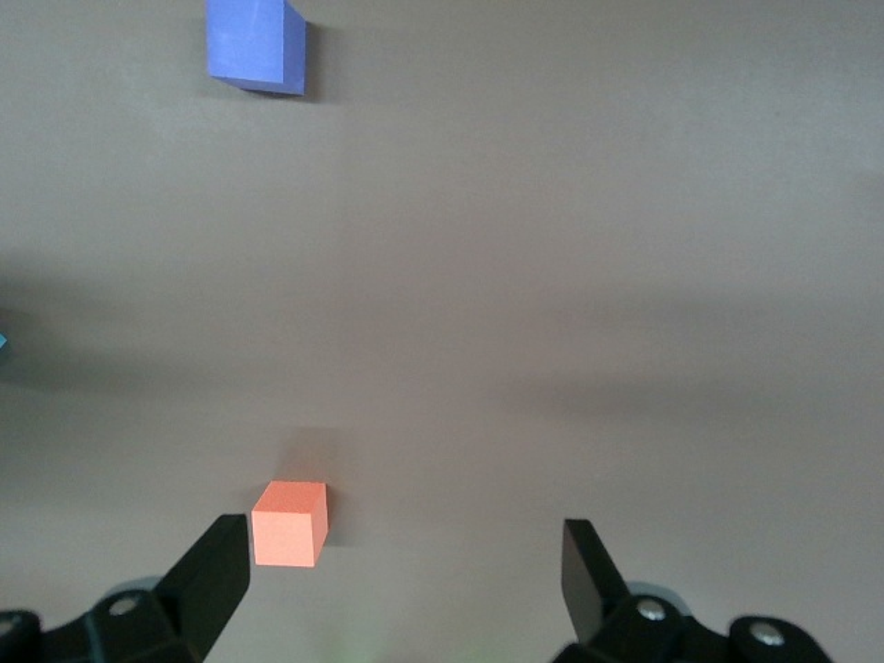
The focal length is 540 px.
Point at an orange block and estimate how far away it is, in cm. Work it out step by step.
Position in the image: (290, 525)
Opposite edges: (290, 481), (290, 567)
Size in the image = 567 - 481 = 86 px
Real size ≈ 8.6 cm
Distance = focal length × real size / size in the image = 540 × 8.6 / 86 = 54.0 cm
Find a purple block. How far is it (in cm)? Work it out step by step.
Position in the image: (253, 43)
Opposite edges: (206, 48), (307, 48)
Size in the image = 307 - 206 = 101 px
Real size ≈ 8.0 cm
Distance = focal length × real size / size in the image = 540 × 8.0 / 101 = 42.8 cm
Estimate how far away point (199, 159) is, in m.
0.490
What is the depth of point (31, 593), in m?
0.630
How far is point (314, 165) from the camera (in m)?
0.490
